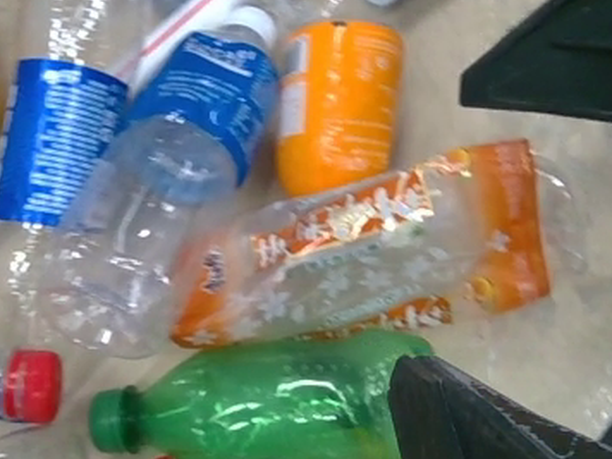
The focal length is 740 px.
<question>To shift a zoomed-in viewing window from the green cap near <110, 410> over to the green bottle near <267, 406>, would the window move right or left?</question>
<answer>Right</answer>
<question>If fog creeps into the image from the bottom edge, which of the blue-labelled bottle near <171, 169> or the green cap near <110, 410> is swallowed first?</question>
<answer>The green cap</answer>
<question>If the frame were rotated by two half-turns, where would the blue-labelled bottle near <171, 169> sit relative to the green bottle near <267, 406>, right or left?</question>
<answer>Left</answer>
<question>Someone directly in front of the camera, looking back at it, wants to face the blue-labelled bottle near <171, 169>. Should they turn left or right?</question>
<answer>Right</answer>
<question>If the image were displayed upside down on a monitor, which of the green cap near <110, 410> or the blue-labelled bottle near <171, 169> would a viewer see further down the screen?</question>
<answer>The blue-labelled bottle</answer>
